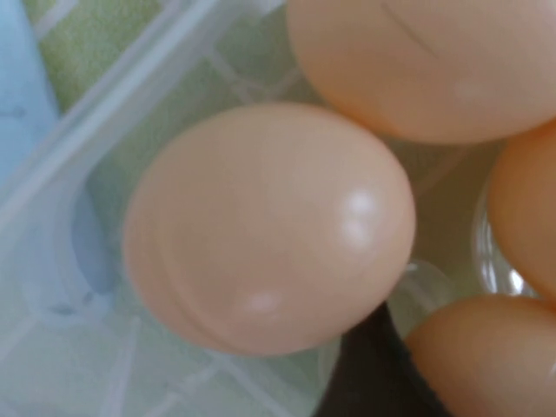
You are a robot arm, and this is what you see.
Query: Tell me the distance from the camera to the spot at column 409, row 313. Report lengths in centimeters. Return JSON.
Result: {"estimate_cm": 13.1}
Query: For this image, determine the depth of the spot at column 27, row 17. Report lengths in centimeters. Return JSON.
Result: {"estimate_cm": 10.8}
Query: What's the length of the vector from the large egg at column 270, row 226 to the box wall at column 131, row 87 (centimeters)? Return JSON.
Result: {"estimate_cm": 5.3}
Query: What depth would a depth sensor at the camera report for the large egg at column 270, row 226 (centimeters)? Return JSON.
Result: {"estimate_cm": 8.0}
Query: Compare the depth of the spot at column 76, row 156 and the spot at column 313, row 46; which is closer to the camera? Return JSON.
Result: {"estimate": "spot at column 313, row 46"}
Query: Estimate the distance from the camera to the box wall at column 131, row 87. Report lengths in centimeters. Return JSON.
Result: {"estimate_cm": 11.3}
